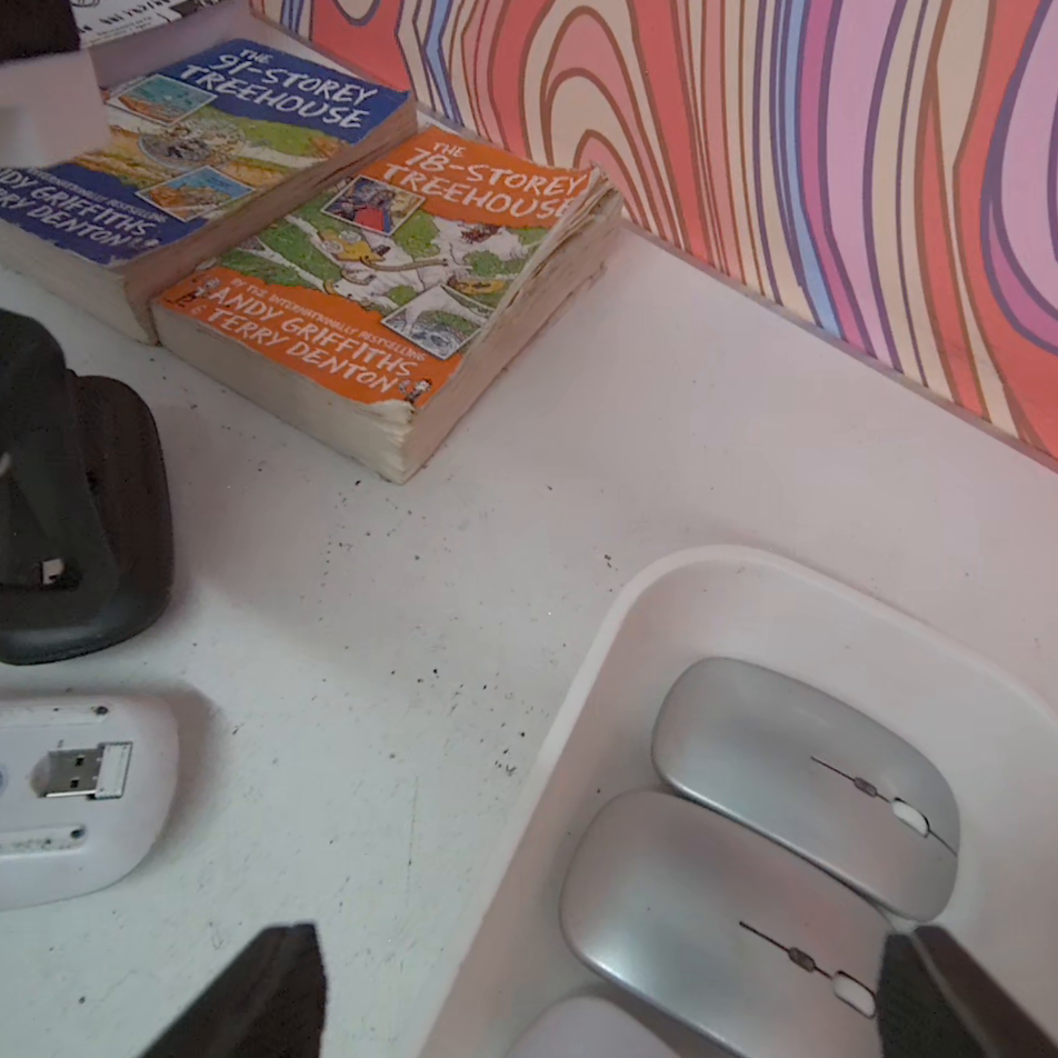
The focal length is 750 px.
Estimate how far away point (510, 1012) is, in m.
0.218
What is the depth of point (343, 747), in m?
0.252
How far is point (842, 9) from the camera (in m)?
0.374
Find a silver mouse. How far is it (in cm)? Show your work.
Position in the image: (694, 910)
Endpoints: (699, 1030), (801, 860)
Apparent size = √((801 − 699)² + (1030 − 860)²) = 198 px
Actual size ≈ 6.0 cm
Distance = focal length × actual size / apparent size = 750 × 6.0 / 198 = 22.7 cm
